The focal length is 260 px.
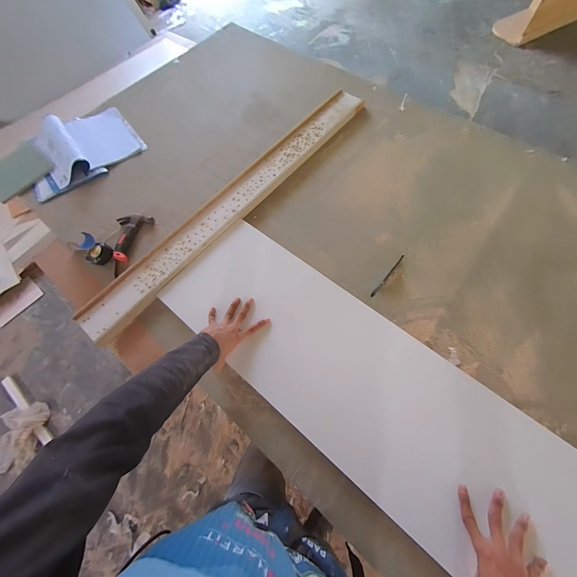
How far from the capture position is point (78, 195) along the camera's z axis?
2.731 feet

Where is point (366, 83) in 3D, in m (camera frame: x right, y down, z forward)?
(0.300, -0.787, 0.995)

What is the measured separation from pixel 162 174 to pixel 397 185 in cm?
77.1

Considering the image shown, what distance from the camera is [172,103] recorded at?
97.4cm

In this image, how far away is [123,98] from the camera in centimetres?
98.2

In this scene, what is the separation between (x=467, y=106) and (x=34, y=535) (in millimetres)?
2812

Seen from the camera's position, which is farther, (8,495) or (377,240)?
(377,240)

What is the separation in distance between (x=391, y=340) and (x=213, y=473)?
1107 mm

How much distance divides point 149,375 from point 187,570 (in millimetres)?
236

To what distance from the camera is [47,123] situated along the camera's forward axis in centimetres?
89.5

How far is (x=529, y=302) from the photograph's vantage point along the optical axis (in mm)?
654

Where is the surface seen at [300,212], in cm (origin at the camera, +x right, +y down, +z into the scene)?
(3.5, -23.2, 79.0)

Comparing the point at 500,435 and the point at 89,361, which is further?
the point at 89,361

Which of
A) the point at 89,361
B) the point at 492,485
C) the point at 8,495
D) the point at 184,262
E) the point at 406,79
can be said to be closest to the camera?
the point at 8,495

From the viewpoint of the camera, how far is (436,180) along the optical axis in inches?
30.94

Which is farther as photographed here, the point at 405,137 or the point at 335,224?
the point at 405,137

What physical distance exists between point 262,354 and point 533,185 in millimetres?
961

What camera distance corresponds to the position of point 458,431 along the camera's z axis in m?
0.525

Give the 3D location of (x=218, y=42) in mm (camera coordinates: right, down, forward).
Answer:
(-295, -1044, 1099)

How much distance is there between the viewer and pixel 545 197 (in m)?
0.780

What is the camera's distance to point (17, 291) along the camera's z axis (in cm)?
160.4

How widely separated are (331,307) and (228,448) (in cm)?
99.9

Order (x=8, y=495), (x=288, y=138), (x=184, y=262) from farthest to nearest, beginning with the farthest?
(x=288, y=138) → (x=184, y=262) → (x=8, y=495)
